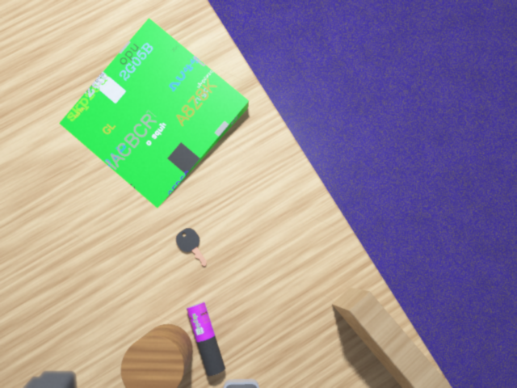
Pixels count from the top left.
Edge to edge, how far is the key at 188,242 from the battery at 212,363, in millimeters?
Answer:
approximately 34 millimetres
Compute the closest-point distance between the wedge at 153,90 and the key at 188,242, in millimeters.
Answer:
approximately 33 millimetres
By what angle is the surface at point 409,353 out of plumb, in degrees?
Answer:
approximately 90°
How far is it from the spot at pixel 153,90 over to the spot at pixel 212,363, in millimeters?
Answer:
approximately 273 millimetres
